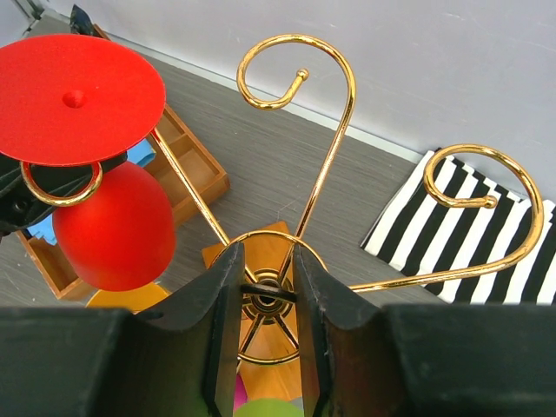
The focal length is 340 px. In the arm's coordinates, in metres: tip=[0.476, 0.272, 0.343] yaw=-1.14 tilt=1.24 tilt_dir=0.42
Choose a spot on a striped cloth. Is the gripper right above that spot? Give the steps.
Striped cloth: at (421, 236)
Spot straight below the gripper: (266, 314)
Gap right in the image ≈ 0.218 m
Gap up in the image ≈ 0.102 m
Image right, in the arm's axes = (cos(yaw), sin(yaw)) = (cos(-1.14), sin(-1.14)) = (0.418, -0.909)
Image up, in the arm's axes = (-sin(yaw), cos(yaw)) = (0.909, 0.418)
Move = gap right × image right + gap up × image up = 0.218 × (0.418, -0.909) + 0.102 × (0.909, 0.418) = (0.184, -0.156) m
Goal = tip + move = (0.476, 0.272) + (0.184, -0.156) = (0.660, 0.116) m
Distance to move = √(0.184² + (-0.156)²) = 0.241 m
Lined up (within 0.02 m)? 0.241 ≥ 0.02, so no
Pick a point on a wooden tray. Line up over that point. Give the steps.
Wooden tray: at (209, 177)
Spot straight below the gripper: (266, 314)
Gap right in the image ≈ -0.084 m
Gap up in the image ≈ 0.193 m
Image right, in the arm's axes = (cos(yaw), sin(yaw)) = (cos(-1.14), sin(-1.14)) = (0.418, -0.909)
Image up, in the arm's axes = (-sin(yaw), cos(yaw)) = (0.909, 0.418)
Move = gap right × image right + gap up × image up = -0.084 × (0.418, -0.909) + 0.193 × (0.909, 0.418) = (0.140, 0.157) m
Goal = tip + move = (0.476, 0.272) + (0.140, 0.157) = (0.616, 0.429) m
Distance to move = √(0.140² + 0.157²) = 0.210 m
Lined up before moving (within 0.02 m)? 0.210 ≥ 0.02, so no
